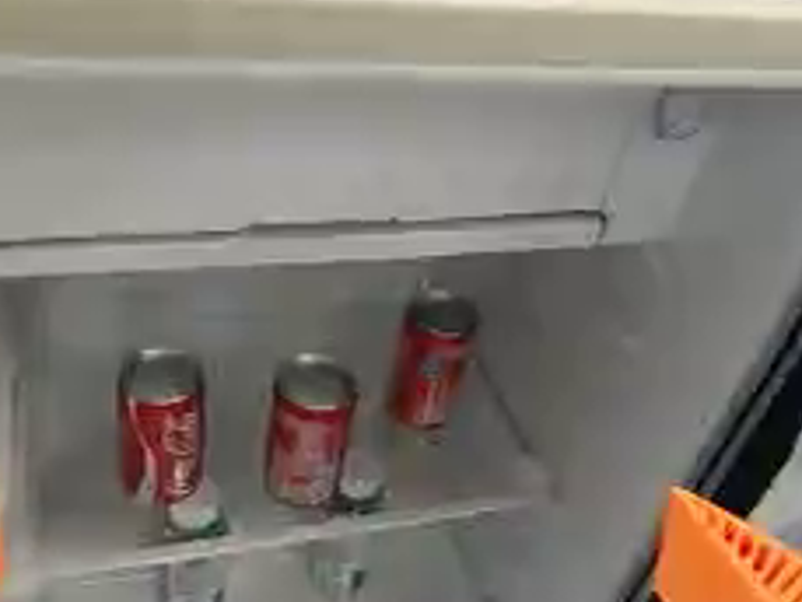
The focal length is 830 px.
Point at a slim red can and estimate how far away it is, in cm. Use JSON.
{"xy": [159, 379], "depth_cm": 53.7}
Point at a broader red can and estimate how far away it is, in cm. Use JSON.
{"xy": [316, 397], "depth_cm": 54.4}
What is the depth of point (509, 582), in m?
0.721
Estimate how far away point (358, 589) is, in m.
0.759
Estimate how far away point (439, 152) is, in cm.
41.1
